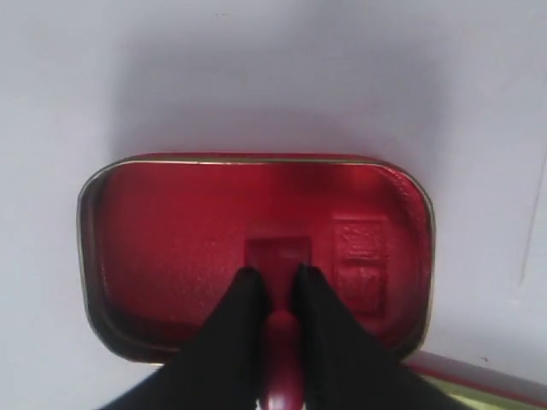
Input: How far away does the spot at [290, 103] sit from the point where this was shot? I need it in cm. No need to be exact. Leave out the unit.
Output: 17
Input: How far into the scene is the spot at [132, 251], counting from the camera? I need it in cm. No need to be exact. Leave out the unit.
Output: 17
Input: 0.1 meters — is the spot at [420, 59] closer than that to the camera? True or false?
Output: false
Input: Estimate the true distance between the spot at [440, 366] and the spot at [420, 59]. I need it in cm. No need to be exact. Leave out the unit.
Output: 13
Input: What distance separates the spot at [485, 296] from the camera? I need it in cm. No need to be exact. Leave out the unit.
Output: 18
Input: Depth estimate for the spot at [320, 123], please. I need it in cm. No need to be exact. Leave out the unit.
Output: 17
